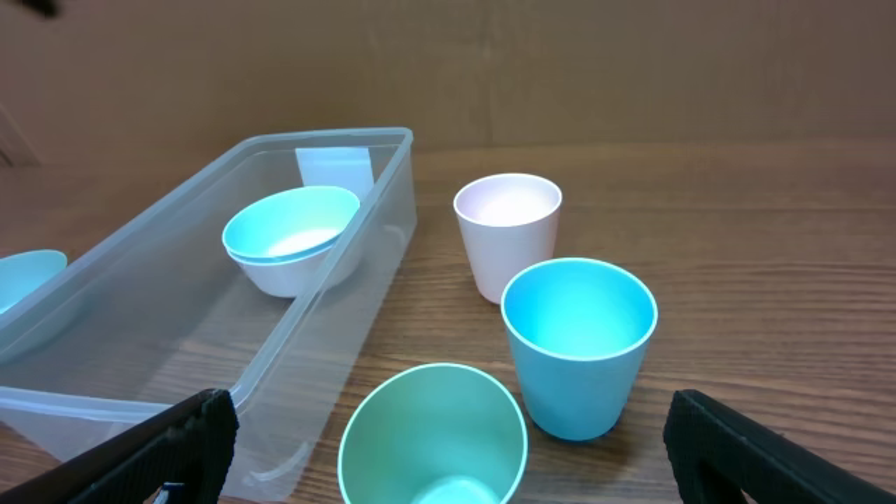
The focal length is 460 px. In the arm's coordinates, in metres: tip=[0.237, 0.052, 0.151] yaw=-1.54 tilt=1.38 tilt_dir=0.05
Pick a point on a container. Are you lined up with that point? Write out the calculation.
Container: at (160, 328)
Where the gripper would land, going straight down: below the image
Error right in the image ≈ -0.247 m
Error up in the image ≈ 0.198 m
Image right, in the arm's axes = (cos(yaw), sin(yaw)) = (cos(-1.54), sin(-1.54)) = (0.031, -1.000)
Image up, in the arm's axes = (-sin(yaw), cos(yaw)) = (1.000, 0.031)
Move = error right × image right + error up × image up = -0.247 × (0.031, -1.000) + 0.198 × (1.000, 0.031) = (0.190, 0.253) m
Goal = tip + move = (0.237, 0.052) + (0.190, 0.253) = (0.427, 0.305) m
Length of the move = √(0.190² + 0.253²) = 0.316 m
Lined up (within 0.02 m)? 0.316 ≥ 0.02, so no
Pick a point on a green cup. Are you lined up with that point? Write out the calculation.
Green cup: at (434, 450)
Where the gripper would land, going straight down: below the image
Error right in the image ≈ -0.022 m
Error up in the image ≈ 0.072 m
Image right, in the arm's axes = (cos(yaw), sin(yaw)) = (cos(-1.54), sin(-1.54)) = (0.031, -1.000)
Image up, in the arm's axes = (-sin(yaw), cos(yaw)) = (1.000, 0.031)
Move = error right × image right + error up × image up = -0.022 × (0.031, -1.000) + 0.072 × (1.000, 0.031) = (0.071, 0.024) m
Goal = tip + move = (0.237, 0.052) + (0.071, 0.024) = (0.308, 0.076) m
Length of the move = √(0.071² + 0.024²) = 0.075 m
Lined up (within 0.02 m)? 0.075 ≥ 0.02, so no
